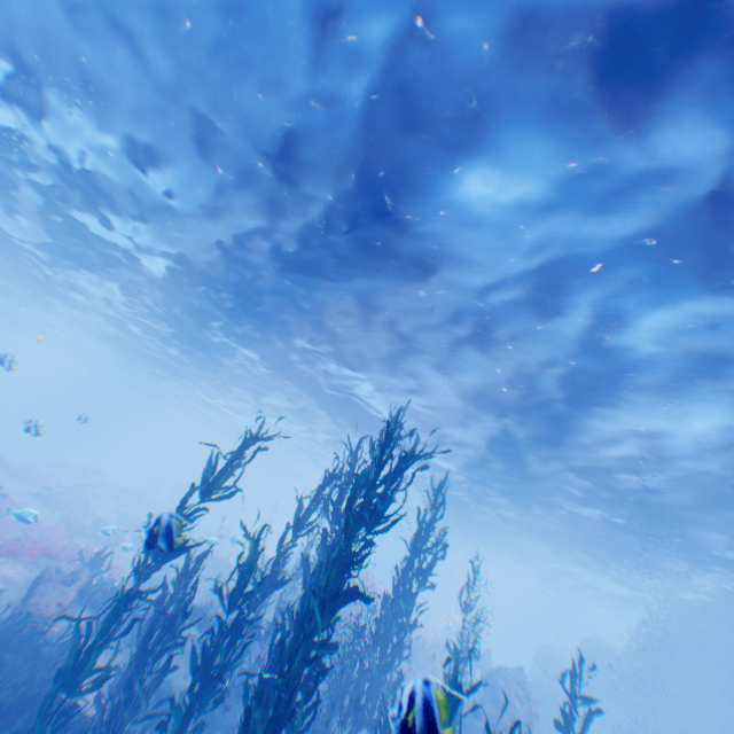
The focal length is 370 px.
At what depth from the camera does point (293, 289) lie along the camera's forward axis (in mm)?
13469

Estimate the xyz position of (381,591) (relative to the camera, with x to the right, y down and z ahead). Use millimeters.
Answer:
(880, 13756, 22516)

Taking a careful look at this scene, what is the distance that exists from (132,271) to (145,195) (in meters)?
7.26

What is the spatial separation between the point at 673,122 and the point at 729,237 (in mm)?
2392

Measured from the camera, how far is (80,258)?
779 inches

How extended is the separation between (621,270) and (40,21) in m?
14.0

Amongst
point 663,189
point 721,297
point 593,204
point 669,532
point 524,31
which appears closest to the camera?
point 524,31

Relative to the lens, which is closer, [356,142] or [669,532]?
[356,142]

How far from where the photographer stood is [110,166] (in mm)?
11883

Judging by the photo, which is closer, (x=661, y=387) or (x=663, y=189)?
(x=663, y=189)

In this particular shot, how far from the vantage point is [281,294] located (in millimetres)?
14086

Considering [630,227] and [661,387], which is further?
[661,387]

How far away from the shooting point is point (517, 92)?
5820 millimetres

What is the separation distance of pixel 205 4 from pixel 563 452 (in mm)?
17291

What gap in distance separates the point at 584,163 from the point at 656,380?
6.49 m

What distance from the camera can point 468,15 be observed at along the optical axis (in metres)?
5.31

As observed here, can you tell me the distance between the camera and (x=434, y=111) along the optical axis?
21.5ft

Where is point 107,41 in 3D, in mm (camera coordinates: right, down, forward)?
(-5757, -7205, 8133)

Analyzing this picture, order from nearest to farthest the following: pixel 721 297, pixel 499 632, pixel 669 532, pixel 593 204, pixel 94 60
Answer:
pixel 593 204 < pixel 721 297 < pixel 94 60 < pixel 669 532 < pixel 499 632

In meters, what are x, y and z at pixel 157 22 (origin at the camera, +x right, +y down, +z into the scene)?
(-4.16, -6.85, 7.29)

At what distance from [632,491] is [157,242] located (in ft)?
72.9

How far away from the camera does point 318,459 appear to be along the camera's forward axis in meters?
40.3

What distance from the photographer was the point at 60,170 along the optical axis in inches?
524
